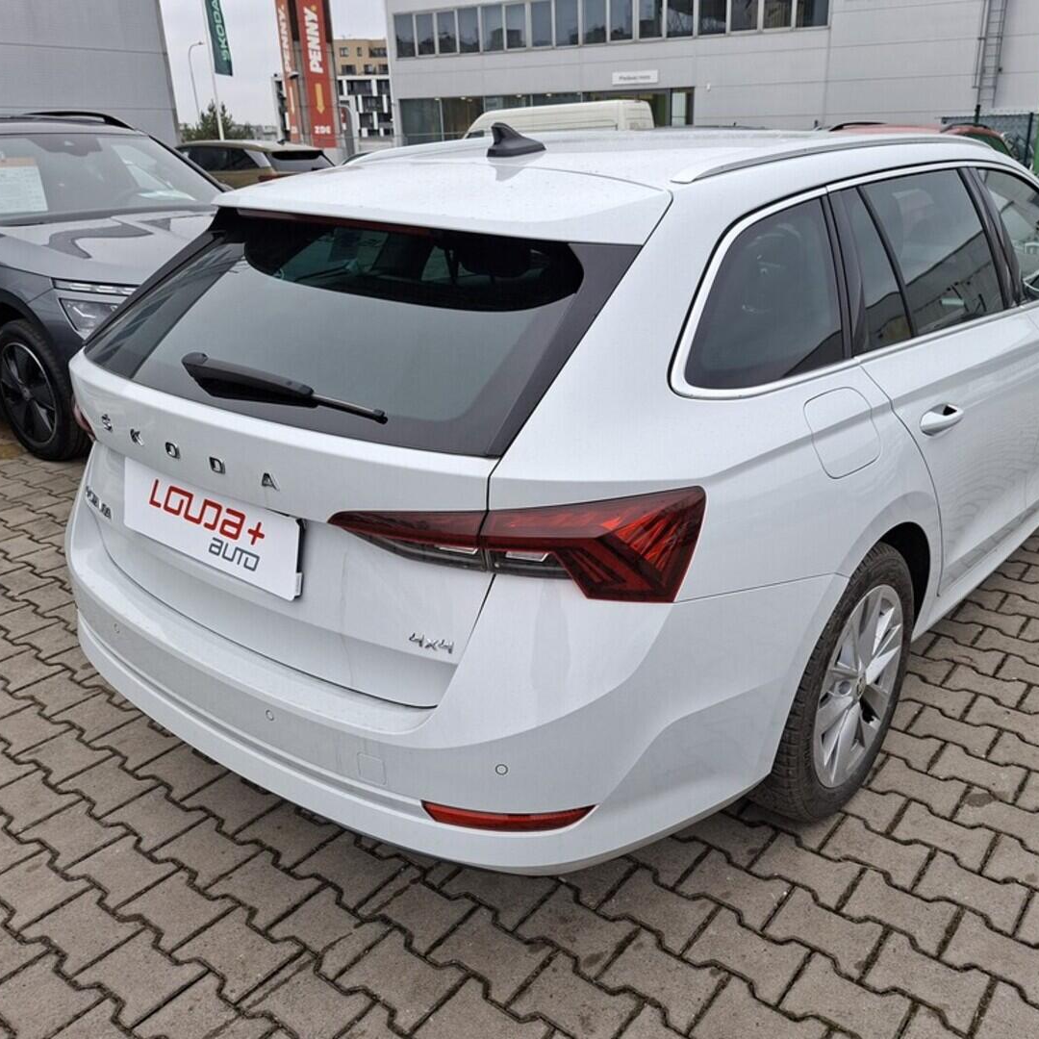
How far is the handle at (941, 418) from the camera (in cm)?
200.2
